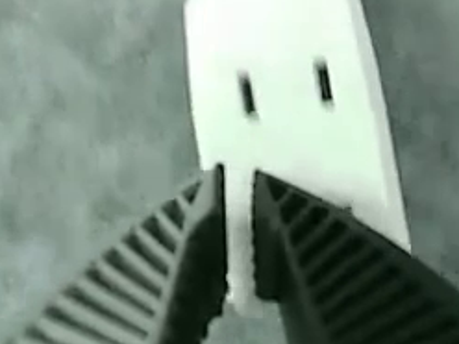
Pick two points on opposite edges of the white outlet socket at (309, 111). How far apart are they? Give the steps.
Real size ≈ 3.0 cm
Edges: (195, 135), (383, 97)
Size in the image = √((383 - 195)² + (135 - 97)²) = 192 px
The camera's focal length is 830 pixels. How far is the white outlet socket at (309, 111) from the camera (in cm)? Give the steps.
Depth = focal length × real size / size in the image = 830 × 3.0 / 192 = 13.0 cm
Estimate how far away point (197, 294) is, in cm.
9.9
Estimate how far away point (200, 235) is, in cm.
10.2
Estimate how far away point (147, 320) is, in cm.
8.7
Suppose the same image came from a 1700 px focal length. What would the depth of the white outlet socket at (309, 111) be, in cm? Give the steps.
Depth = focal length × real size / size in the image = 1700 × 3.0 / 192 = 26.6 cm
